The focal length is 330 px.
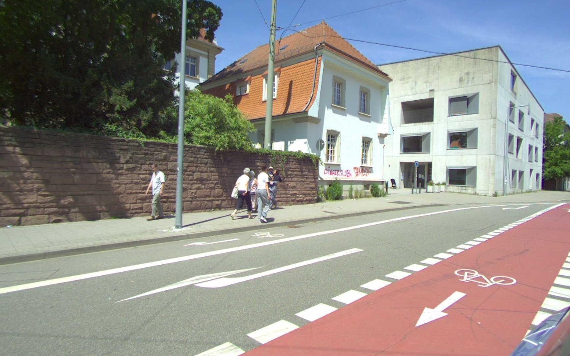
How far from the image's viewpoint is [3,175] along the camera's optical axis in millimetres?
7685

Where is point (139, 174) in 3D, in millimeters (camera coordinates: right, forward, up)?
(-4567, 10158, 103)

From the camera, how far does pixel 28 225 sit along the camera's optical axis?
804cm

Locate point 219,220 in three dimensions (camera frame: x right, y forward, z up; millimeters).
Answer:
(-1997, 10077, -1265)

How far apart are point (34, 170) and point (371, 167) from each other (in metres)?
18.9

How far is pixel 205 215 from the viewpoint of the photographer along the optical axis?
10875mm

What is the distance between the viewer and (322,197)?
1837 cm

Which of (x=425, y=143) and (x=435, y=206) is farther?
(x=425, y=143)

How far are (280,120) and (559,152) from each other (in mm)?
55526

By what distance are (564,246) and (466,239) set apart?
6.50 ft

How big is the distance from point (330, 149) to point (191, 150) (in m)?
9.86

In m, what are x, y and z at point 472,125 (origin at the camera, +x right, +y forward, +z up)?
(18.12, 33.13, 4.87)

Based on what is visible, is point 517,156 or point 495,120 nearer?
point 495,120

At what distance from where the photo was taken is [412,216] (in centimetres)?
1365

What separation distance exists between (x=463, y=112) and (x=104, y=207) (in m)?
34.3

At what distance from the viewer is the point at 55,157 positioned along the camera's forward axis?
8.44 m

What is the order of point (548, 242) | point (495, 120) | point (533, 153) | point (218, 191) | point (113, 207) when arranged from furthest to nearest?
point (533, 153) → point (495, 120) → point (218, 191) → point (113, 207) → point (548, 242)

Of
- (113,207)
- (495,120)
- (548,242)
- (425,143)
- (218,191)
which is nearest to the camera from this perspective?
(548,242)

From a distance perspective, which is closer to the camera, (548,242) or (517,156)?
(548,242)

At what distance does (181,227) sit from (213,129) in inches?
175

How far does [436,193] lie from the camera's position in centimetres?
2846

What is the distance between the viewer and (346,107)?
65.7ft

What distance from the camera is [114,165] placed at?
9572mm
